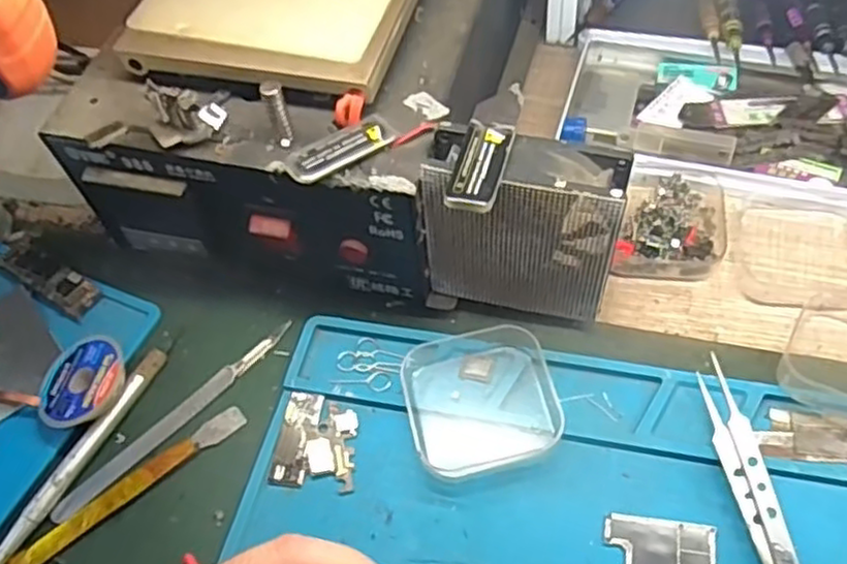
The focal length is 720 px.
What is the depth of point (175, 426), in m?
0.329
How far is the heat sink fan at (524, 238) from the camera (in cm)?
31.5
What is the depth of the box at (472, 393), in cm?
32.0
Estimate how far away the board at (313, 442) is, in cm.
31.8
